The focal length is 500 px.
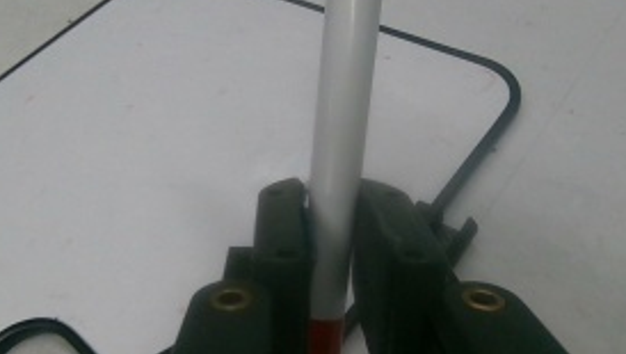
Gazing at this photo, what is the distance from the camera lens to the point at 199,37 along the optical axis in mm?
224

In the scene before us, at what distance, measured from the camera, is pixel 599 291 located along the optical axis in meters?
0.132

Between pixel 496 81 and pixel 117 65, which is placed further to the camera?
pixel 117 65

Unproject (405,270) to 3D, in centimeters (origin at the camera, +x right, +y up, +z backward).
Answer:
(1.4, -1.4, -7.4)

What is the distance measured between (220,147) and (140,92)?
5.3 cm

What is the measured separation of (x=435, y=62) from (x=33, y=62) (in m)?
0.185

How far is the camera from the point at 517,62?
0.615ft

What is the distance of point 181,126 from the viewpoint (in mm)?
190

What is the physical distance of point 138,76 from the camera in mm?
214

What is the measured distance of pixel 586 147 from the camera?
160 millimetres

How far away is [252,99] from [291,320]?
13.0 cm

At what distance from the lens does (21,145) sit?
0.199m

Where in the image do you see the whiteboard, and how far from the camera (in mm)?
[149, 149], 186 mm

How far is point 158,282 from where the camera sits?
15.0 cm

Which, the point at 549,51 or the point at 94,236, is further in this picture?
the point at 549,51

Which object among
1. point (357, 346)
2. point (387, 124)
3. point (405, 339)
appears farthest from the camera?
point (387, 124)

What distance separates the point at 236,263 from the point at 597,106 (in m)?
0.142

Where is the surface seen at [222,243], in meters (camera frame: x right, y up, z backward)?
(-0.029, -0.021, -0.155)
